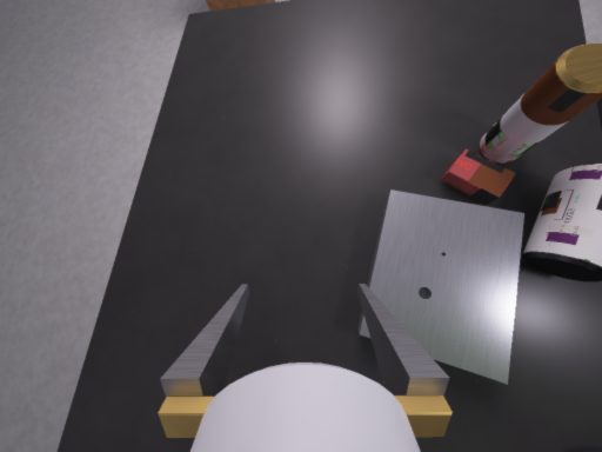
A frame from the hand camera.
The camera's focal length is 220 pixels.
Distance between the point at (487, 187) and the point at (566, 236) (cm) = 9.0
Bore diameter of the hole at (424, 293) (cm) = 1.4
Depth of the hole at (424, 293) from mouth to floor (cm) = 1.5
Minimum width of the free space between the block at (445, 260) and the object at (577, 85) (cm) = 8.0
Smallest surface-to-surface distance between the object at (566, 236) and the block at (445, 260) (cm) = 0.7
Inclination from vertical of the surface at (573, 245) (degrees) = 61
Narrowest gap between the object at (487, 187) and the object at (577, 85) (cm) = 1.9
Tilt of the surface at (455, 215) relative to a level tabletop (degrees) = 0
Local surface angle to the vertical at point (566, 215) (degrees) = 39
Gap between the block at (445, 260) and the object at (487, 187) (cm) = 1.6
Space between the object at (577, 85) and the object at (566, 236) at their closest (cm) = 4.2
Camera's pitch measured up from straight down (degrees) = 17
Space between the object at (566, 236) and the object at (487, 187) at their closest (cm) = 4.0
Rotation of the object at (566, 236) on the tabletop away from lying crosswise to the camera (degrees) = 61
